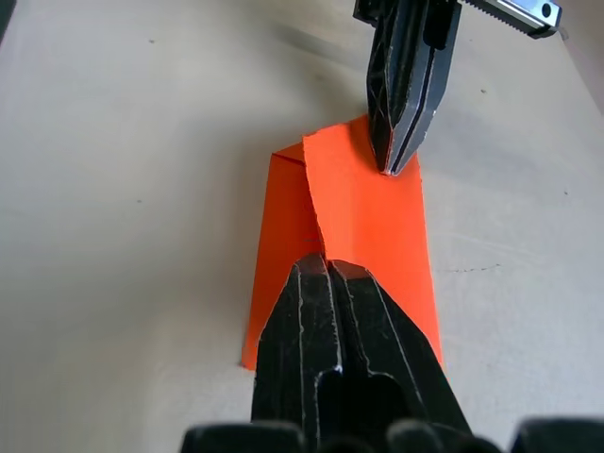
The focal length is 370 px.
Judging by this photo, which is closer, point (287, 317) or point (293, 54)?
point (287, 317)

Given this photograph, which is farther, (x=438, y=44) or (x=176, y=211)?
(x=438, y=44)

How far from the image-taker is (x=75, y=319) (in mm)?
88

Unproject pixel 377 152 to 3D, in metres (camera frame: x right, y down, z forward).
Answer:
(0.030, -0.028, 0.149)

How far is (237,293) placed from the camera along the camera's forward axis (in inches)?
4.26

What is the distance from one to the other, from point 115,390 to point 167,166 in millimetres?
64

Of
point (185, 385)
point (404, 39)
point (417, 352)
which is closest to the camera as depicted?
point (417, 352)

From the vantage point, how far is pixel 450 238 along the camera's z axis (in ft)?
0.511

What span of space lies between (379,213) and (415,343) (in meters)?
0.078

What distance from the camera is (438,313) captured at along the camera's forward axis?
13.6cm

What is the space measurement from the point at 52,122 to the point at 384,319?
0.105 m

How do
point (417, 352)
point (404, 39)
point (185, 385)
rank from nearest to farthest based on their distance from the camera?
point (417, 352) → point (185, 385) → point (404, 39)

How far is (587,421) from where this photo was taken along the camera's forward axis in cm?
4.5

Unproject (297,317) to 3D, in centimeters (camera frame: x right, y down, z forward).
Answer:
(-0.1, 1.8, 7.0)

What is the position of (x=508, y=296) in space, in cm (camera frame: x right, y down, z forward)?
(8.6, 3.1, 15.4)

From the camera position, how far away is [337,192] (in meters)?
0.129

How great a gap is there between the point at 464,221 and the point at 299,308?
0.119m

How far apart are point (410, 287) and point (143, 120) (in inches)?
4.22

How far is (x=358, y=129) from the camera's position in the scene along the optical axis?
15.1 cm

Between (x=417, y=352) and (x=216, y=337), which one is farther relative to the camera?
(x=216, y=337)

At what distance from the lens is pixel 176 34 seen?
141 mm

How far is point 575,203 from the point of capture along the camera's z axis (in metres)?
0.210

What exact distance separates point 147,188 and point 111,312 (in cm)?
3.7
